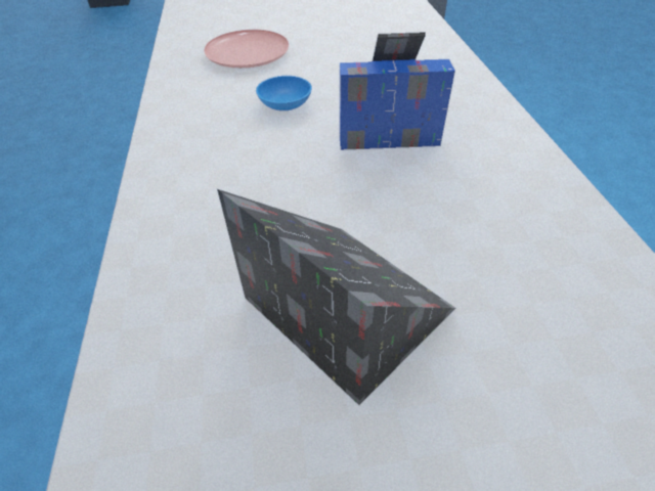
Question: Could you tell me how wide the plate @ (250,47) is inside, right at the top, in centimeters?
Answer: 14.3 cm

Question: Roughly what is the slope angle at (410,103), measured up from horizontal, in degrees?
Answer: 90 degrees

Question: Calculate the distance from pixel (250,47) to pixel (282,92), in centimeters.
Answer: 18.4 cm

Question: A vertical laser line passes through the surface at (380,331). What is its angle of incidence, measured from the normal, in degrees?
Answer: 90 degrees

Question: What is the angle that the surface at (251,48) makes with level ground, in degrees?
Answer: 0 degrees

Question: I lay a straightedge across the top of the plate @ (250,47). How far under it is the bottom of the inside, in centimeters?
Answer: 1.2 cm

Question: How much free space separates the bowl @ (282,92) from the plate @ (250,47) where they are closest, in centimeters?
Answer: 7.6 cm

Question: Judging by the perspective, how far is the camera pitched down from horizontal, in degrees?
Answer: 47 degrees

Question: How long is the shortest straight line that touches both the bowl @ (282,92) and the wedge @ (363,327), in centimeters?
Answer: 23.4 cm

